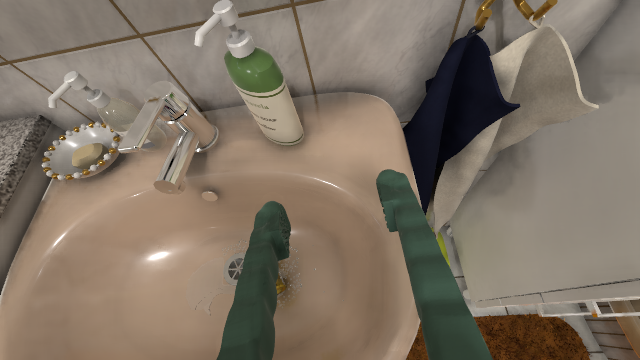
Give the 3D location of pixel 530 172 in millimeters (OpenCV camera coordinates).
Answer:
(416, -15, 525)

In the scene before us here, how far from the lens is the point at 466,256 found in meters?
0.901

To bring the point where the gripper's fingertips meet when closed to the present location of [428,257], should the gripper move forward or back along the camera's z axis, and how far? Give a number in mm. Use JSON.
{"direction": "back", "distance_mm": 85}

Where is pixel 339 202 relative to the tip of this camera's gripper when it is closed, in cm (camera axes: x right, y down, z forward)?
(1.9, 1.6, 19.9)

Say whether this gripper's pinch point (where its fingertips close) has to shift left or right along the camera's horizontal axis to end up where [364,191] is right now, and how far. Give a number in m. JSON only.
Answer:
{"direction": "right", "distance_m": 0.050}

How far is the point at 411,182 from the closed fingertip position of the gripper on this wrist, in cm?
19.9

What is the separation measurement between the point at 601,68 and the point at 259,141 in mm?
483

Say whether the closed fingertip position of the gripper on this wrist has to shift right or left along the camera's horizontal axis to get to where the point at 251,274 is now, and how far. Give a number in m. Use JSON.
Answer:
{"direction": "left", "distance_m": 0.036}

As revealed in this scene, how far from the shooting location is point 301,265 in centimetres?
43.5

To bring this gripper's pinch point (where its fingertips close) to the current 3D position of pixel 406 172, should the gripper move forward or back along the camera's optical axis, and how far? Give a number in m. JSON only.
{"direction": "forward", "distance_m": 0.172}

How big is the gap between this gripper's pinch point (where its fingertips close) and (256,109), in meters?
0.207

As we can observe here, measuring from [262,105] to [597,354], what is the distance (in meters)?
1.307

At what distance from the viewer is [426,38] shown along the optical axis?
1.170 feet

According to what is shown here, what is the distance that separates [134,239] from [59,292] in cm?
11.2

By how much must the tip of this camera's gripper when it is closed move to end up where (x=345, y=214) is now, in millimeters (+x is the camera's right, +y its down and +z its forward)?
(28, 33, 205)

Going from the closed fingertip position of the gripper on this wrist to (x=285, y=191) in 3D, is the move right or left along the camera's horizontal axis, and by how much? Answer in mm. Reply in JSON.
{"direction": "left", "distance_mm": 61}

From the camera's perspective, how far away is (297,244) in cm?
44.9

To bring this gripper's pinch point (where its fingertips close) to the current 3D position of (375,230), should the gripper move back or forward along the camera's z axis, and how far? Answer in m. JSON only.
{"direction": "forward", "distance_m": 0.159}

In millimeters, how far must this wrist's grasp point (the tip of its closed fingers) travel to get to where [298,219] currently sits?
279

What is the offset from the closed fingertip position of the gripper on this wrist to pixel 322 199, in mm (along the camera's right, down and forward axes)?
(-4, 13, 217)
